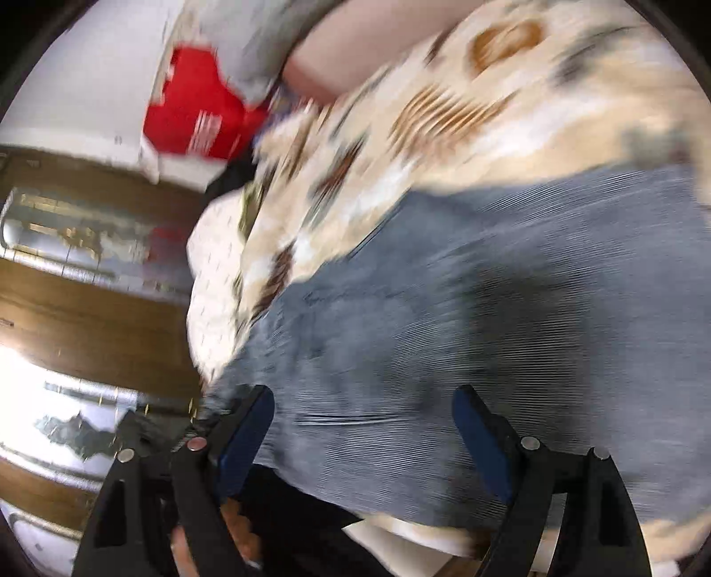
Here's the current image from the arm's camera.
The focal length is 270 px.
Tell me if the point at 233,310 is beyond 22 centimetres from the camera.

yes

